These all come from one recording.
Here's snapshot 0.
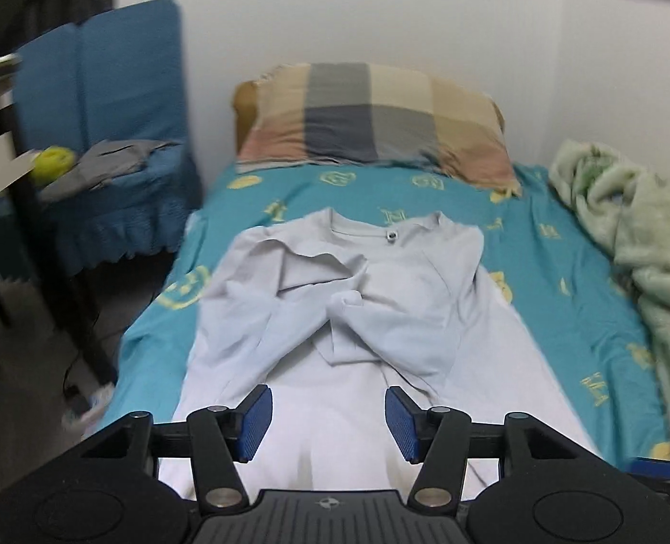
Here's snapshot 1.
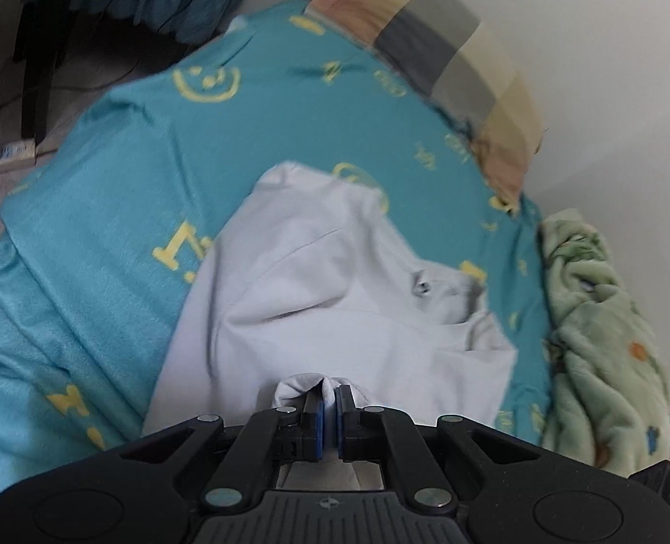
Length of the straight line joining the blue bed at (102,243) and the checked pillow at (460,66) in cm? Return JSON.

{"estimate_cm": 84.8}

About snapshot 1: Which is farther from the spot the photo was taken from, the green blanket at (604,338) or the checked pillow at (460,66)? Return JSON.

{"estimate": "checked pillow"}

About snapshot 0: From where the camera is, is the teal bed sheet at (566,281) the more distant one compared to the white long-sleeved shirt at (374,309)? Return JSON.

{"estimate": true}

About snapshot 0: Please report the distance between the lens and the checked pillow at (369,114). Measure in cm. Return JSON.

{"estimate_cm": 84.1}

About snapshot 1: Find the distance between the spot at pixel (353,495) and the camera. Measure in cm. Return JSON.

{"estimate_cm": 5.8}

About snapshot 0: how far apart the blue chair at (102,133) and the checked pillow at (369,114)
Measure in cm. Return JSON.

{"estimate_cm": 85.0}

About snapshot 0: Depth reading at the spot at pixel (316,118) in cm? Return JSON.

{"estimate_cm": 82.8}

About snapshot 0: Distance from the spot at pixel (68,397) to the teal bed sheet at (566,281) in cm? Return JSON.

{"estimate_cm": 101.0}

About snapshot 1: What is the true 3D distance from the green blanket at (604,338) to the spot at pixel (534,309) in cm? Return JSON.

{"estimate_cm": 16.2}

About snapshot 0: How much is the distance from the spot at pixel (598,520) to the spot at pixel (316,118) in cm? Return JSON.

{"estimate_cm": 90.0}

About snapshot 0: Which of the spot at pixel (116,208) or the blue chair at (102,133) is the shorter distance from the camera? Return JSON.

{"estimate": "spot at pixel (116,208)"}

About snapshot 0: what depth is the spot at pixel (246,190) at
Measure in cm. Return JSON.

{"estimate_cm": 66.3}

